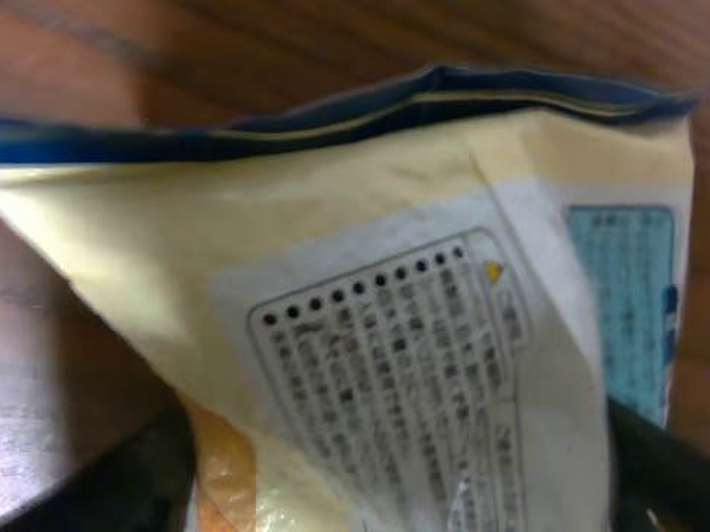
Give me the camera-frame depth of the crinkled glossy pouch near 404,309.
about 6.7 centimeters
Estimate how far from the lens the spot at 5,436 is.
about 8.9 centimeters
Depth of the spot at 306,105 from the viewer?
about 10.0 centimeters
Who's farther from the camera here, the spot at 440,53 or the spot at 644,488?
the spot at 440,53
